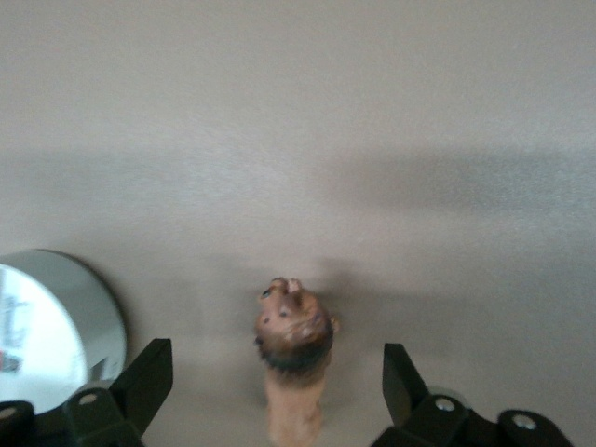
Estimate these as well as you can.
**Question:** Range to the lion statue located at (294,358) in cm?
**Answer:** Its depth is about 14.4 centimetres.

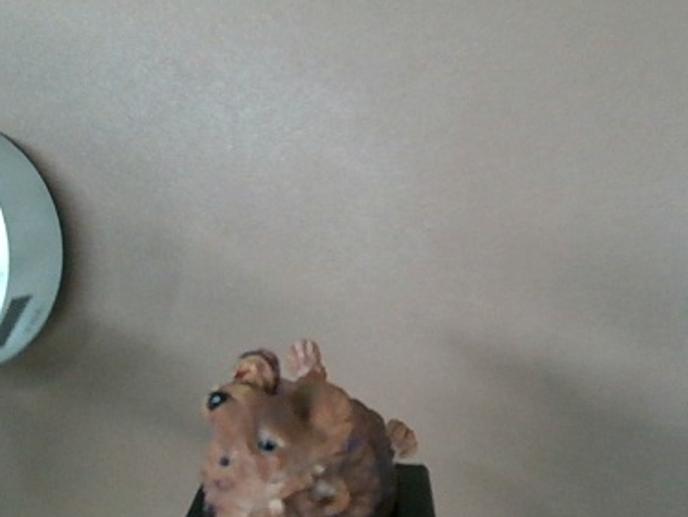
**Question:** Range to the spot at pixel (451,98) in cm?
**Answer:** Its depth is about 27.8 centimetres.

